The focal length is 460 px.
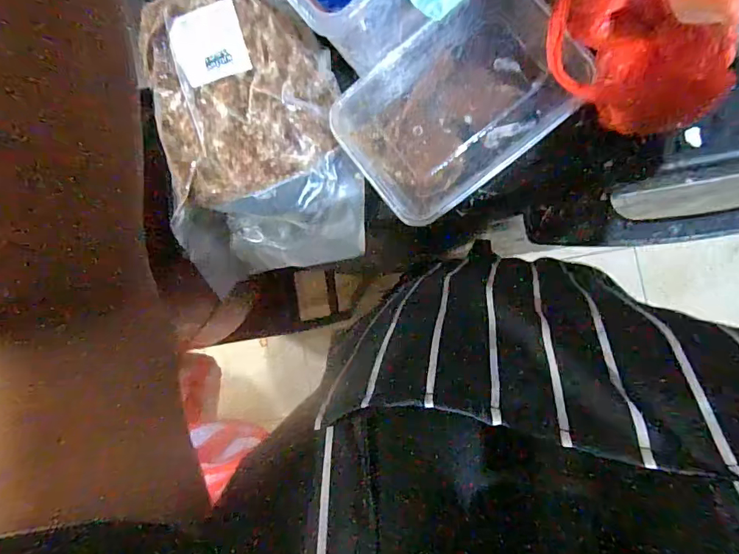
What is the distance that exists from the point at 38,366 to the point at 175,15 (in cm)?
27.3

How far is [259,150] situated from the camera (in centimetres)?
36.4

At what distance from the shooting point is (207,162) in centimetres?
37.2

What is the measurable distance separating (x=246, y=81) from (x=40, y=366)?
24.4 centimetres

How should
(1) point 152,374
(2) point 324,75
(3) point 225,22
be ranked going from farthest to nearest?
(2) point 324,75 → (3) point 225,22 → (1) point 152,374

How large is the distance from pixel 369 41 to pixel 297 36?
0.057 metres

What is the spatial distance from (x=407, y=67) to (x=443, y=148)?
0.222 feet

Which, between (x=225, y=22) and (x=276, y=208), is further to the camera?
(x=276, y=208)

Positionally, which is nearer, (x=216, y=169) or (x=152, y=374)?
(x=152, y=374)

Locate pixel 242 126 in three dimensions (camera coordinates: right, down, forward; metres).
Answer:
(-0.098, -0.116, 0.354)

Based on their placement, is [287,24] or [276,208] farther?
[276,208]

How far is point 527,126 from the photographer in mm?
328

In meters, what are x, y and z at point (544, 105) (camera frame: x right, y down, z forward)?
(0.122, -0.120, 0.323)

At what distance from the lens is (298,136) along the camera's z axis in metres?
0.363

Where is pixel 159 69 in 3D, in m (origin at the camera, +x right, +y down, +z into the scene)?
(-0.161, -0.159, 0.352)

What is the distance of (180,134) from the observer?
0.371m

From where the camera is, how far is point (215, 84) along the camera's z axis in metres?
0.348

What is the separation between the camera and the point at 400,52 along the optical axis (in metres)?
0.348

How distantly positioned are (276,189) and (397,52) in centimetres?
14.2

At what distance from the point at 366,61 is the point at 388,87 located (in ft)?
0.082

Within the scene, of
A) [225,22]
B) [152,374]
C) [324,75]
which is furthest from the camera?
[324,75]

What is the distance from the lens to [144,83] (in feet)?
1.158

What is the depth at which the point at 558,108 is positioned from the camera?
31.7 centimetres
